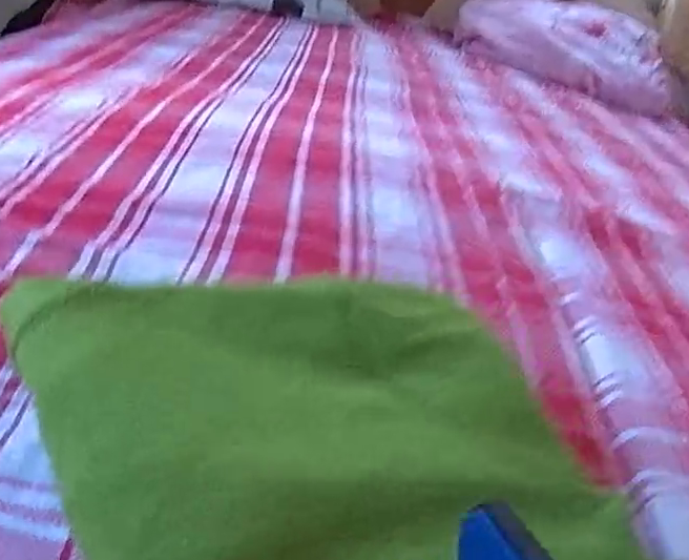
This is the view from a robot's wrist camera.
(1) From the camera, how far is the spot at (11, 218)?
Solution: approx. 405 mm
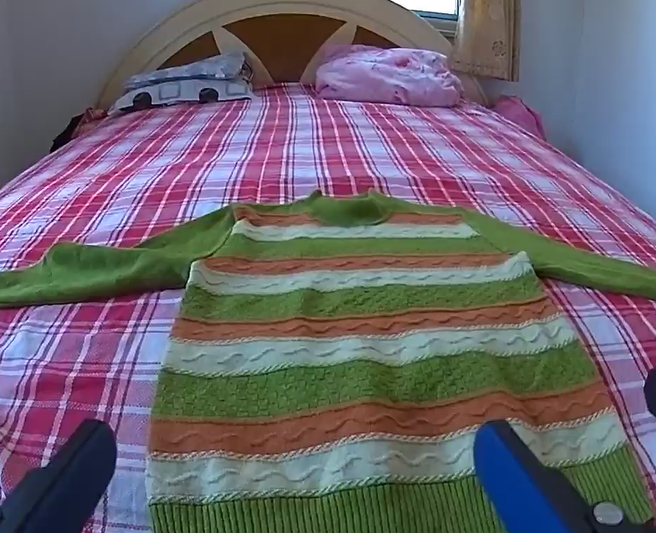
(2) From the camera, how far is the spot at (83, 18)?
Solution: approx. 1625 mm
